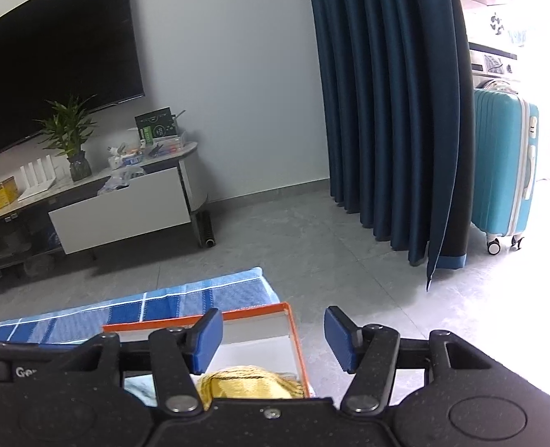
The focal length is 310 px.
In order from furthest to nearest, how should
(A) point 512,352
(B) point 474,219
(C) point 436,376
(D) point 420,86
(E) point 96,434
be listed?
(B) point 474,219 > (D) point 420,86 > (A) point 512,352 > (C) point 436,376 > (E) point 96,434

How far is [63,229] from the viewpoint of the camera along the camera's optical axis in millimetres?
1072

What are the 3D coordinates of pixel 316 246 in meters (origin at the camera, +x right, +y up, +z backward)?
(0.174, -0.094, -1.271)

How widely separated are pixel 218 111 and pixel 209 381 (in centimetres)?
145.2

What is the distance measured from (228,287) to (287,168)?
131.2 cm

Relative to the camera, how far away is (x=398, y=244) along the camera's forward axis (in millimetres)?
1111

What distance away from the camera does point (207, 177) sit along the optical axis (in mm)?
1618

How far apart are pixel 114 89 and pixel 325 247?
1.23 meters

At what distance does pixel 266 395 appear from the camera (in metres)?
0.21

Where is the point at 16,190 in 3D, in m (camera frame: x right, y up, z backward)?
(-1.463, 0.214, -1.286)

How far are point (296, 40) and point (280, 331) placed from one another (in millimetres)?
1508

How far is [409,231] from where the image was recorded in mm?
1075

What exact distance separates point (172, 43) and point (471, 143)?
1372mm

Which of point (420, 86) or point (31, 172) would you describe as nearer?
point (420, 86)

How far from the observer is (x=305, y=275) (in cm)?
110.0

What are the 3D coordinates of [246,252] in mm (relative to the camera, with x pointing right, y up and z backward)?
(-119, -122, -1297)

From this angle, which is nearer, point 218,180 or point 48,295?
point 48,295

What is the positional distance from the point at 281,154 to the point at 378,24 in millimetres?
913

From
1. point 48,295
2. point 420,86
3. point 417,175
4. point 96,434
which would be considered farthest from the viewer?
point 48,295

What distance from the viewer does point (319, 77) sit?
149.3 centimetres

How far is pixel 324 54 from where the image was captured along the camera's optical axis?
1292 millimetres

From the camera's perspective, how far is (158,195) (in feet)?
3.73

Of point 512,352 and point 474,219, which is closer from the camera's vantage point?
point 512,352
